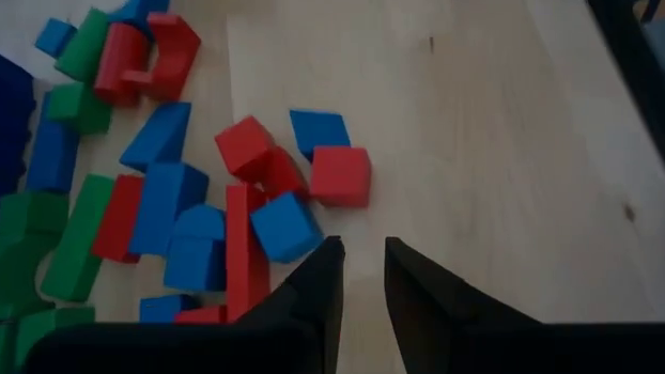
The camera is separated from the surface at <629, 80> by 7.8 inches.
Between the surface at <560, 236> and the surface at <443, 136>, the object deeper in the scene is the surface at <443, 136>.
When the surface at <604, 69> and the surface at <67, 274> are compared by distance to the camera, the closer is the surface at <604, 69>.
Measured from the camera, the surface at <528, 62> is 8.6 inches away.
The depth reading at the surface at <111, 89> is 10.5 inches.
